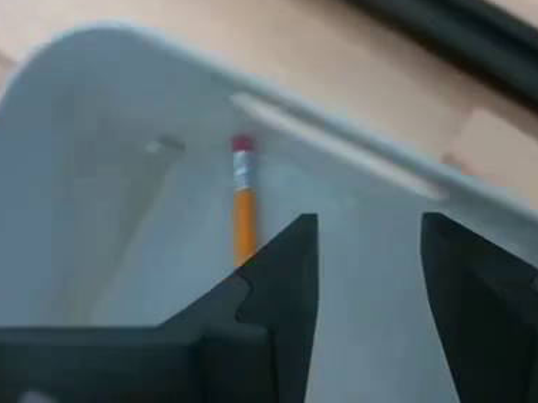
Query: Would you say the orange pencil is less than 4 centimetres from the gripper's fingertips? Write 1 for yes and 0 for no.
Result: 0
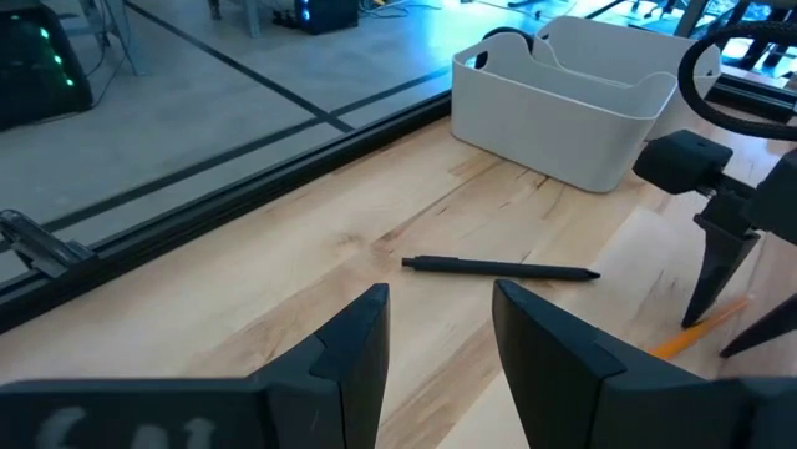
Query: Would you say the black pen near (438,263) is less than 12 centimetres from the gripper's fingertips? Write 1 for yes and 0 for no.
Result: 0
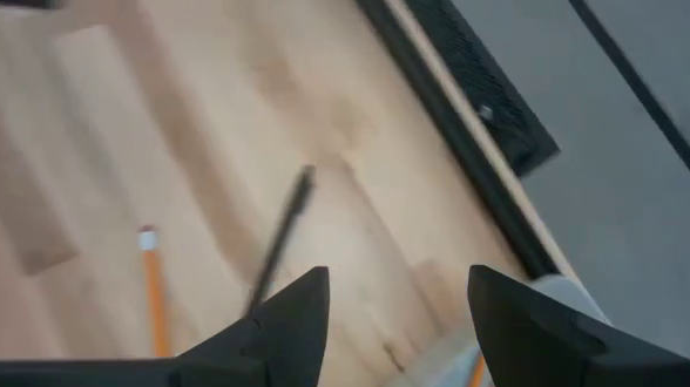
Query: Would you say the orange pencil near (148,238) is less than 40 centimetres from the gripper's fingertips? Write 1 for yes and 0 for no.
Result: 1
